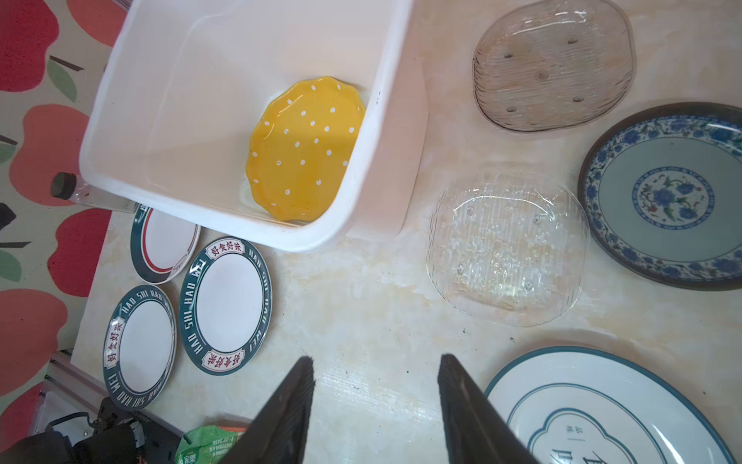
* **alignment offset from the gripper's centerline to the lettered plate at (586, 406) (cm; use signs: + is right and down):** +18.6, +14.7
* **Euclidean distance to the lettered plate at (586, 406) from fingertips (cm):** 25.0
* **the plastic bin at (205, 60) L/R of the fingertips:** left
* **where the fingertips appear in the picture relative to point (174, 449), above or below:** above
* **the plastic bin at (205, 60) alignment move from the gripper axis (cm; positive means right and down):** -22.9, -11.7
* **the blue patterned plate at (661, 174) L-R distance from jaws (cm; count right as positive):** +26.5
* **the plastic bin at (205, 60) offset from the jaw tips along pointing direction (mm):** 341
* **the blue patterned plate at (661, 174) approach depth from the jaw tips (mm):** 173
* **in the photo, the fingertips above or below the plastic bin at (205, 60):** below
